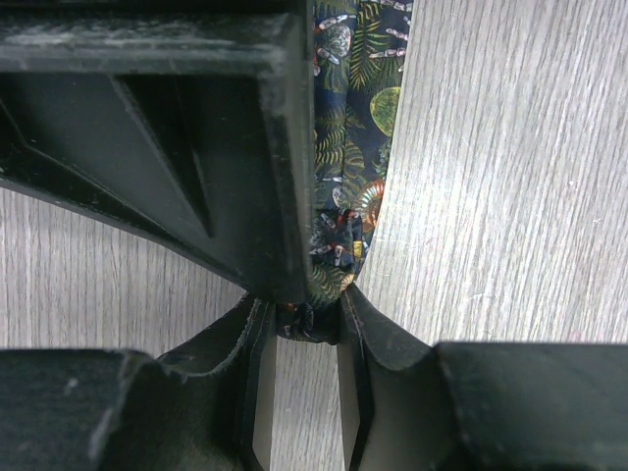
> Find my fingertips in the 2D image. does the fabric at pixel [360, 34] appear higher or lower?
higher
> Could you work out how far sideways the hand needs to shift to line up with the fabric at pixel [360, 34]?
right 2 cm
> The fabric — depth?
13 cm
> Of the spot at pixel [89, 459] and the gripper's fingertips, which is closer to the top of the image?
the gripper's fingertips
